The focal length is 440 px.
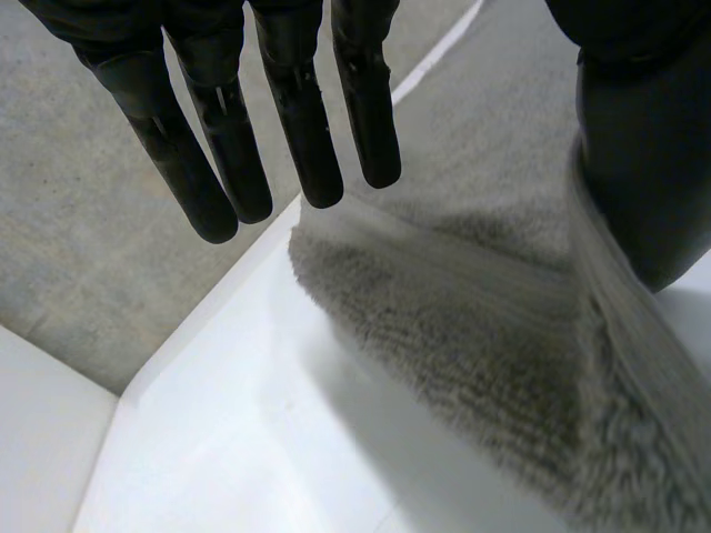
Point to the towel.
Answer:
(490, 334)

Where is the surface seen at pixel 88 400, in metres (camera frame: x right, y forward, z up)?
(-0.334, 0.538, -0.162)

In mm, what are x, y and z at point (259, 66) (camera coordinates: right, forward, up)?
(-134, 597, 281)

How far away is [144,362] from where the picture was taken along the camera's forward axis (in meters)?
0.61

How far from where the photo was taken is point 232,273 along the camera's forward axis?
0.59 m

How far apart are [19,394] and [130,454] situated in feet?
0.56

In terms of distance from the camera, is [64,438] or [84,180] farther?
[84,180]

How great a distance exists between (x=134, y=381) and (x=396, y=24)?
2.091ft

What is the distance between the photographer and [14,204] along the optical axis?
0.53 meters

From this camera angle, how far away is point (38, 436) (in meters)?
0.43

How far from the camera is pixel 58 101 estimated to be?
1.725 ft

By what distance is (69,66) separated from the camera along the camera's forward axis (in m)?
0.52

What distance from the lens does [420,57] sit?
677mm

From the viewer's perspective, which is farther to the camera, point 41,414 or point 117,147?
point 117,147

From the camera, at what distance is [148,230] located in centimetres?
58.4

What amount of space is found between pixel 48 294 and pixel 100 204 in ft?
0.44

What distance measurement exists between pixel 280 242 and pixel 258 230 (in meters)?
0.11
